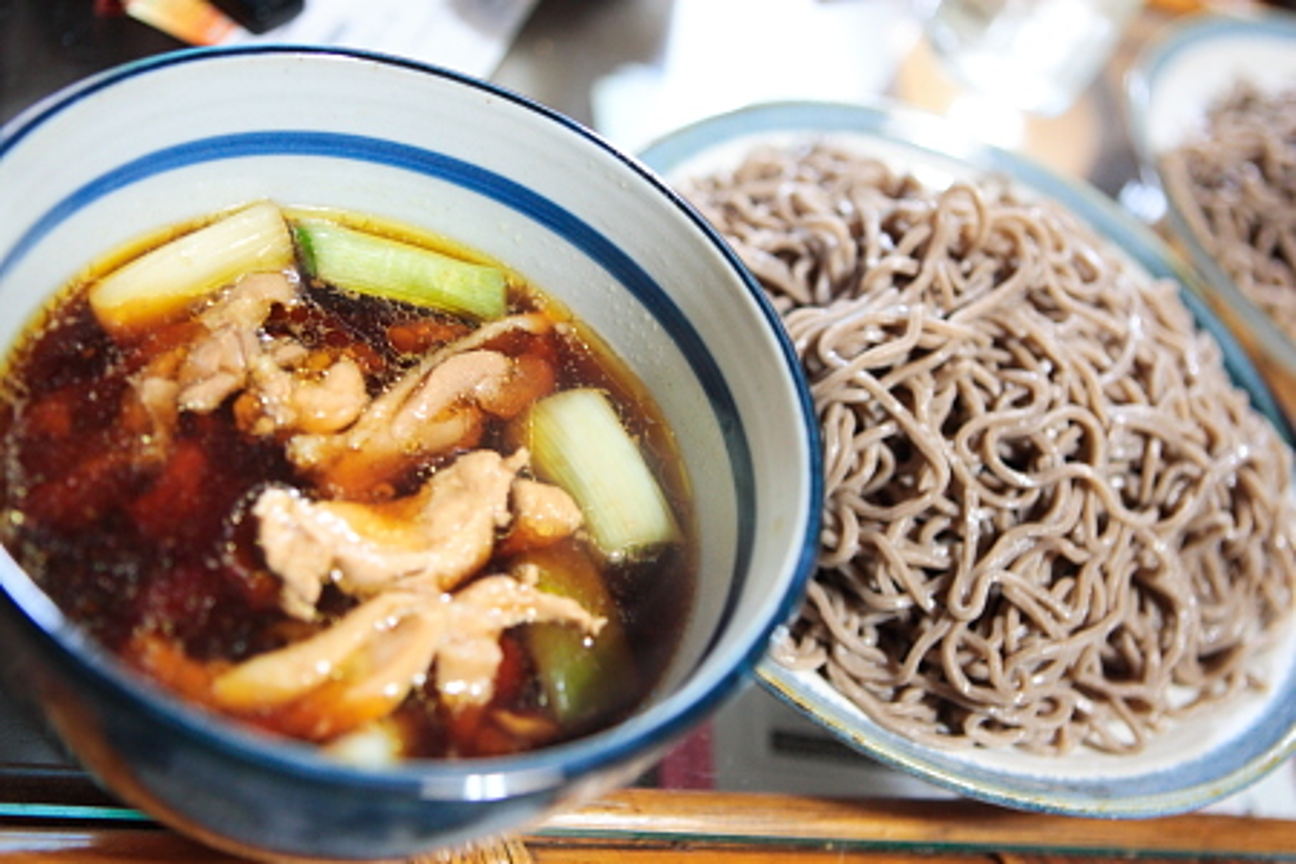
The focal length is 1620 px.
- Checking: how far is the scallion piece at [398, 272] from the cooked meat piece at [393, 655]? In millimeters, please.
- Approx. 84 mm.
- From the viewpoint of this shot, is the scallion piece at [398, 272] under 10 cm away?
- No.
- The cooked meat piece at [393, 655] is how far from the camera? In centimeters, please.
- Approx. 25.6 cm.
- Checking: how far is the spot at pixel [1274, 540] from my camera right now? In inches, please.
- Approx. 15.2 in.
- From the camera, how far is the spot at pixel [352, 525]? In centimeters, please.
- Approx. 27.0 cm.
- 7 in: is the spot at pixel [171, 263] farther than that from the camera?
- Yes.
